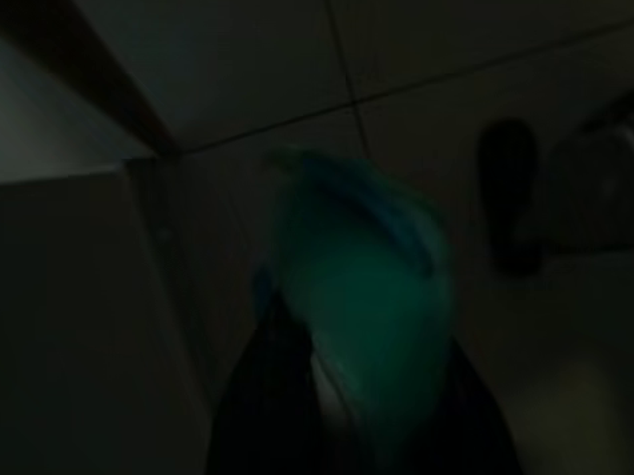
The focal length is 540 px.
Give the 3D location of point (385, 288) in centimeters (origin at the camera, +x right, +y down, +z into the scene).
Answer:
(0.9, 0.7, 7.5)

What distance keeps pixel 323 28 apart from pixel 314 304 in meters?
0.629

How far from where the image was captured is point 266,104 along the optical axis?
66.4 centimetres

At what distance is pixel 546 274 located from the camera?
2.216 ft

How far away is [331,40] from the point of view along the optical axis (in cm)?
64.6

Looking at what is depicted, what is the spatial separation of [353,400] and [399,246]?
2.2 cm

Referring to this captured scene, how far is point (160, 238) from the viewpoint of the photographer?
70.2cm

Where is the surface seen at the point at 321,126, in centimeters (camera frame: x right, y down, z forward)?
(0.5, -14.0, 66.6)

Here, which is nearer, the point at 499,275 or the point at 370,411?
the point at 370,411

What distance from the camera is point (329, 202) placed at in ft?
0.242

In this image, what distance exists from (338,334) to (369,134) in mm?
611

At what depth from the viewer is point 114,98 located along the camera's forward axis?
1.529ft

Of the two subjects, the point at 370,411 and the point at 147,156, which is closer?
the point at 370,411

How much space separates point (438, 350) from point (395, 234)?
17mm

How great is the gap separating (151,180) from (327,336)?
66.2cm

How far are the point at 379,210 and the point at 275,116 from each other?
0.613m

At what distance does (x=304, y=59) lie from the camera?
652 mm

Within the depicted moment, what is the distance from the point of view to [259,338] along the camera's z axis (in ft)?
0.254

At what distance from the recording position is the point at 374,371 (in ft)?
0.240

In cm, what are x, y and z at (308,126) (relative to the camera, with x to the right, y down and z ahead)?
(-1.0, -14.0, 66.7)
